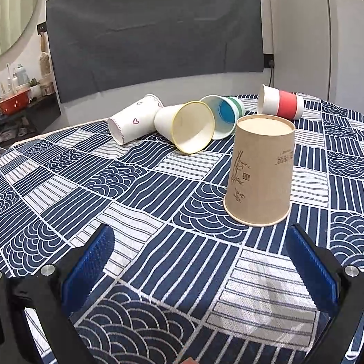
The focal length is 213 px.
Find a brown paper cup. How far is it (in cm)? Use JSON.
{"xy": [260, 169], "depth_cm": 16.3}
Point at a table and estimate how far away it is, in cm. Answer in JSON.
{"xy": [268, 290], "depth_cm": 12.9}
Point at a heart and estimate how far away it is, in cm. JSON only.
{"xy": [134, 121], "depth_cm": 33.9}
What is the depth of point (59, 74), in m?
0.866
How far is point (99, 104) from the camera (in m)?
1.009
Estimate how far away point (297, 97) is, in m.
0.391
